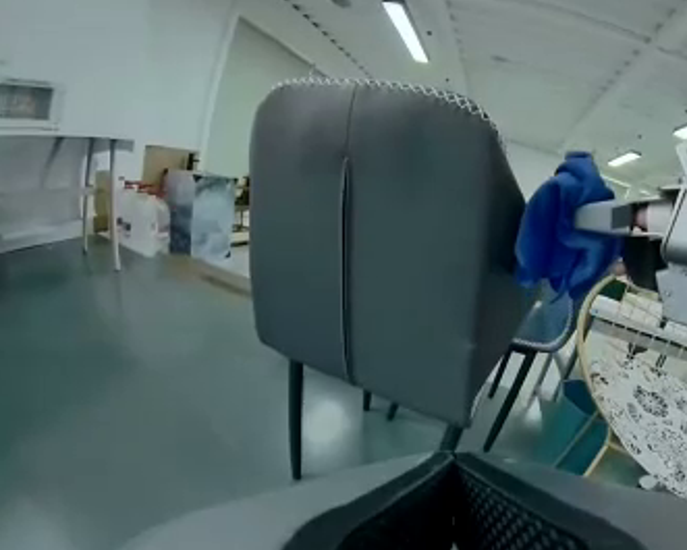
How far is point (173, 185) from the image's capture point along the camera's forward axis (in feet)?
9.569

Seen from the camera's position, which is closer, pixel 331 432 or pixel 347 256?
pixel 347 256

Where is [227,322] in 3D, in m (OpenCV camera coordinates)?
(-0.563, 0.220, 1.547)

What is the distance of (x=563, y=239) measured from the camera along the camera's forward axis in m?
0.261

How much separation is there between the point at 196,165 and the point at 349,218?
134.81 inches

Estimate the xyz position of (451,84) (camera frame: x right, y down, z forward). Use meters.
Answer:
(1.438, -2.915, 4.195)

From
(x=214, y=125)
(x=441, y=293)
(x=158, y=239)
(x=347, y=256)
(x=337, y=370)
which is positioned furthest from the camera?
(x=214, y=125)

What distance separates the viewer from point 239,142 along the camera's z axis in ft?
12.405

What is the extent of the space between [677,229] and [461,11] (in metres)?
3.445

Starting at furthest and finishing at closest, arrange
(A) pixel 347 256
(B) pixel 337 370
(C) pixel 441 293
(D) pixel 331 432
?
(D) pixel 331 432, (B) pixel 337 370, (A) pixel 347 256, (C) pixel 441 293

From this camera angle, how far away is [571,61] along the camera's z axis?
7.697ft

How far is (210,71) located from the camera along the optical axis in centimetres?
300.0

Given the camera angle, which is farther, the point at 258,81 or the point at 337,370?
the point at 258,81

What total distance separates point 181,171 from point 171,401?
8.122ft

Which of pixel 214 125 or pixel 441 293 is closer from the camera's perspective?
pixel 441 293

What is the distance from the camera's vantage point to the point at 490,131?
0.245 m

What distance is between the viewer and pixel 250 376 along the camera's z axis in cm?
116.7

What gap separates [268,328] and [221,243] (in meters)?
2.931

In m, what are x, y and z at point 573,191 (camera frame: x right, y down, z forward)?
(0.208, -0.084, 0.237)

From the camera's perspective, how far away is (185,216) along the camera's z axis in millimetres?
2875

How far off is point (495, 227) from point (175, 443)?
0.965 meters

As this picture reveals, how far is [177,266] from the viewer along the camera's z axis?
88.99 inches

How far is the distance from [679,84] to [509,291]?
354.9 cm
